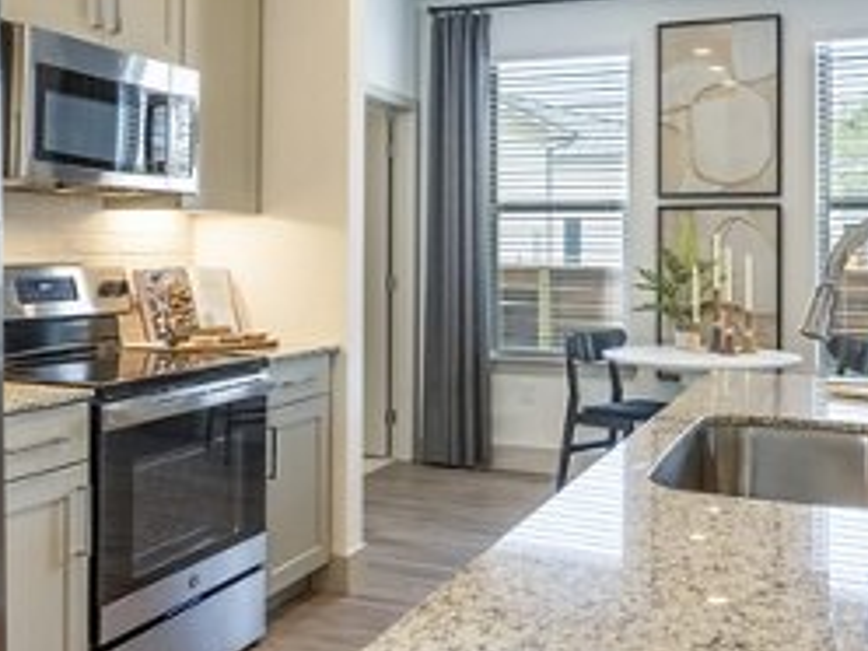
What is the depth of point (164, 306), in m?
3.713
